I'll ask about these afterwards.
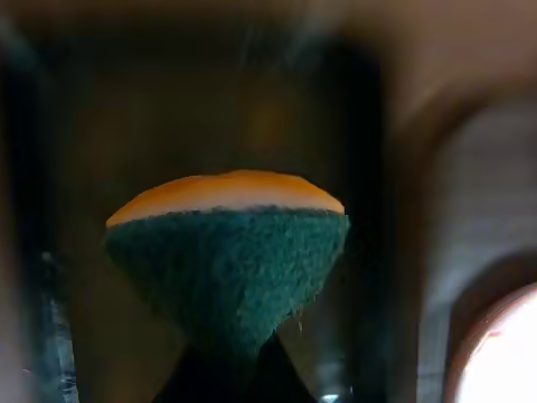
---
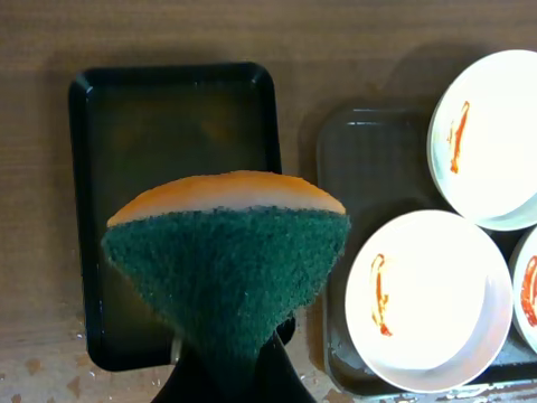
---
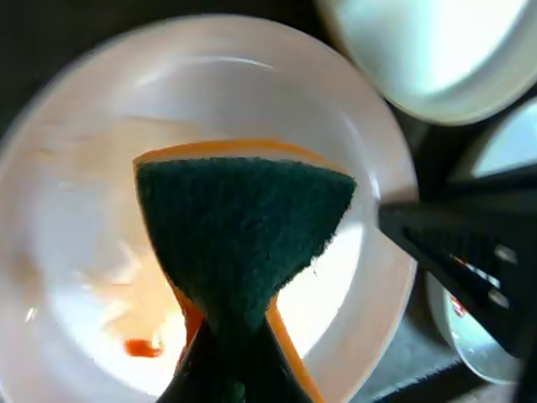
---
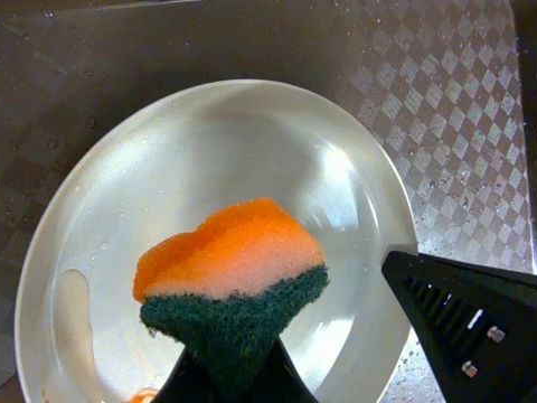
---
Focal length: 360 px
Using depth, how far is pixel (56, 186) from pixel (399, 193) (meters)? roughly 0.161 metres
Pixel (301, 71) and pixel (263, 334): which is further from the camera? pixel (301, 71)
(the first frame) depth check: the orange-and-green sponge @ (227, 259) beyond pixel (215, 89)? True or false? false
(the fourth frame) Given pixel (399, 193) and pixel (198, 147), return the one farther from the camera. pixel (399, 193)
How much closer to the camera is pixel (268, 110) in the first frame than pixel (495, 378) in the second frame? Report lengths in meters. 0.190 metres
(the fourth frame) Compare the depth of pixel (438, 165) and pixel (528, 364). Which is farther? pixel (438, 165)
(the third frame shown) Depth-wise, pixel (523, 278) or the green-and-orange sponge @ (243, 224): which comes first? the green-and-orange sponge @ (243, 224)
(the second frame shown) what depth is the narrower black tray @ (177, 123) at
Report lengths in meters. roughly 0.365 metres
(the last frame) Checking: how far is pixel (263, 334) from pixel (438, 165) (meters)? roughly 0.198 metres
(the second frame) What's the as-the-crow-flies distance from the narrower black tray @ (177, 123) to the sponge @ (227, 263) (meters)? roughly 0.322 metres
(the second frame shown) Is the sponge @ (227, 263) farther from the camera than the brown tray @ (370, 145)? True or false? false
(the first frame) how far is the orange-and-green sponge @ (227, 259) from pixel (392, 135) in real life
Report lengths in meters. roughly 0.216 metres
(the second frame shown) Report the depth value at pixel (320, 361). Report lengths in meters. roughly 0.382 metres
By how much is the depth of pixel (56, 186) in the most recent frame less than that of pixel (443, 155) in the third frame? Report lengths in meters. 0.083 metres
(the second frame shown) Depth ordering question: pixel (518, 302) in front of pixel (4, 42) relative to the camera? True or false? false
